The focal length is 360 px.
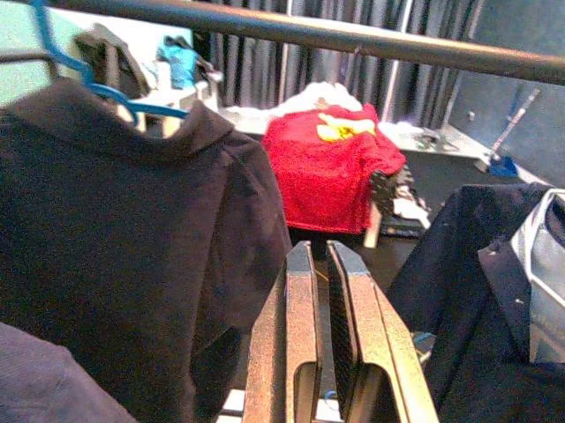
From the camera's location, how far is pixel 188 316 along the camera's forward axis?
0.367m

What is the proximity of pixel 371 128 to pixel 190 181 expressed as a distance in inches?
49.48

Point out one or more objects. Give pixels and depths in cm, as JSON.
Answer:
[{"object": "red garment", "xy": [331, 168], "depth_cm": 120.4}]

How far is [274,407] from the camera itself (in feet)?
0.203

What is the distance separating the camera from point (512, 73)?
27.3 cm

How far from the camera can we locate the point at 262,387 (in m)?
0.063

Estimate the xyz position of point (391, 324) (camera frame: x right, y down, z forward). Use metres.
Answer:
(0.023, 0.025, 0.073)

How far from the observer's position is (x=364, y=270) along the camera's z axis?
0.087 metres

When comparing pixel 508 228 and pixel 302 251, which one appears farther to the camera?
pixel 508 228

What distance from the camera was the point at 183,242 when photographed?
340mm

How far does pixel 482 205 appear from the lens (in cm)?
43.8

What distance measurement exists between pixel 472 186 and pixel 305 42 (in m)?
0.301

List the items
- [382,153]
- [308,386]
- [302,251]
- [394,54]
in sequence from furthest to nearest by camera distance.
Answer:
1. [382,153]
2. [394,54]
3. [302,251]
4. [308,386]

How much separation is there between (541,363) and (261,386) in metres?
0.431

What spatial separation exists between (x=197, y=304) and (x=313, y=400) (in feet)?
1.061

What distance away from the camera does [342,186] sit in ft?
3.848

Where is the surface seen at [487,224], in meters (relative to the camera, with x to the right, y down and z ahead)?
(0.255, 0.023, 0.434)

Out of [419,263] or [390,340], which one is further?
[419,263]
